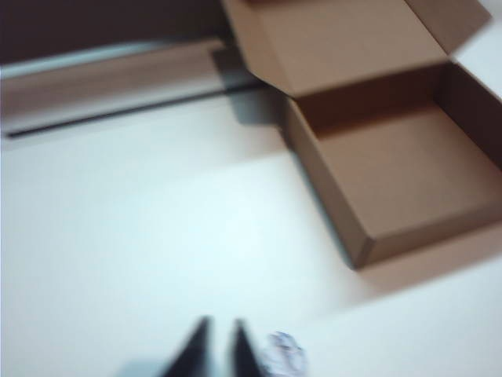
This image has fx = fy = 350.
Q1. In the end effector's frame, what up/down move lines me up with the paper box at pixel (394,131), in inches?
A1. down by 3 inches

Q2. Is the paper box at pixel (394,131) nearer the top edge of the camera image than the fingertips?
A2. yes

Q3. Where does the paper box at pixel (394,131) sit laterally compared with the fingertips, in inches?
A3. right by 7 inches

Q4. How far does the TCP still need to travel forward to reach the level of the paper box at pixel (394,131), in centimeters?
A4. about 35 centimeters

